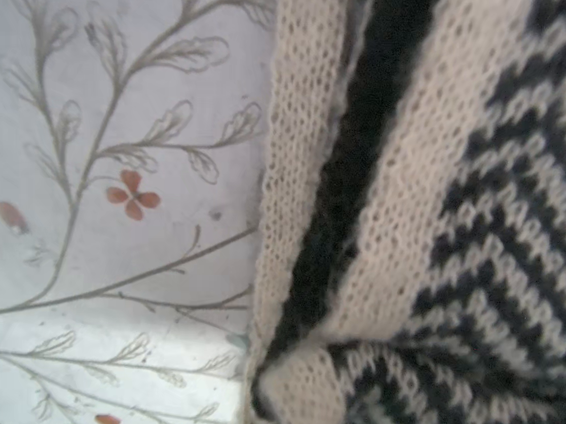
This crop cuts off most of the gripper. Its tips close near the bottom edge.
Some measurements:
Seen from the camera, the scarf at (x=541, y=233) lies at a depth of 72 mm.
The left/right displacement of the scarf at (x=541, y=233) relative to the tool tip is 47 mm right.
In the wrist camera image, pointing straight at the scarf at (x=541, y=233) requires the gripper to move up.
